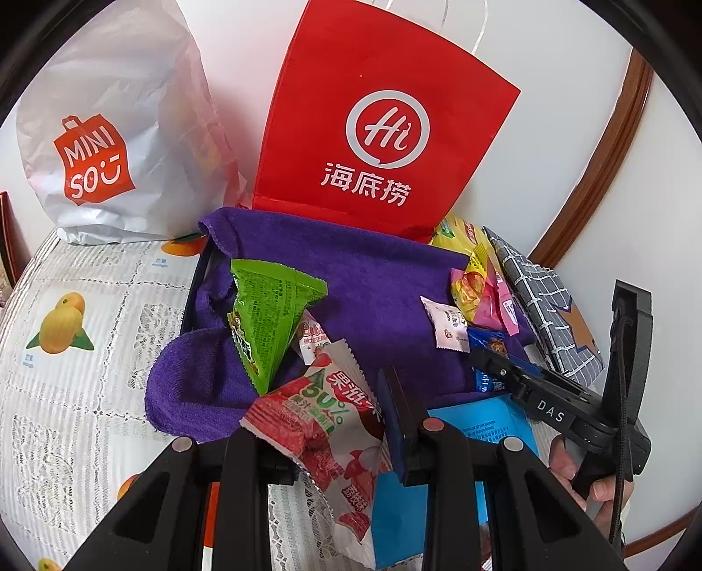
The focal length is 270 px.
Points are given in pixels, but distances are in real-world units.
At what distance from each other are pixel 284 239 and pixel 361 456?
0.230 metres

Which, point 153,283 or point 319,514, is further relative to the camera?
point 153,283

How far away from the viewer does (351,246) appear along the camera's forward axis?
30.0cm

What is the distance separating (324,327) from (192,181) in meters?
0.184

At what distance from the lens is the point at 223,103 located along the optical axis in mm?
242

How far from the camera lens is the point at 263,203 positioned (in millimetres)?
259

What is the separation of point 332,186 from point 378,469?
9.90 inches

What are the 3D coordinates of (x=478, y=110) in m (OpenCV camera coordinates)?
(0.134, -0.198, 0.197)

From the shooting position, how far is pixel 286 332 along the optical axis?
167mm

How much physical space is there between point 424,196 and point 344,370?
0.797ft

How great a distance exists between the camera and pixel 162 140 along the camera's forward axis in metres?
0.147

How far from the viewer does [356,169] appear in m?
0.247

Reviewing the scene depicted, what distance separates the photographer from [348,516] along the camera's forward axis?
0.242 ft

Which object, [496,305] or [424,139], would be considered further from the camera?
[496,305]

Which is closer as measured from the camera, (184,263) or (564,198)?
(184,263)

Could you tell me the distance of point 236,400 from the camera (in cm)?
16.3

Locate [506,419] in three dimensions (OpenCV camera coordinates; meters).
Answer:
(0.114, 0.081, 0.156)

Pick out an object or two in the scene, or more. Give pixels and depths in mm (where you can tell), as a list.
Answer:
- white Miniso bag (110, 132)
- blue pack (483, 422): 148 mm
- purple towel (373, 281): 296 mm
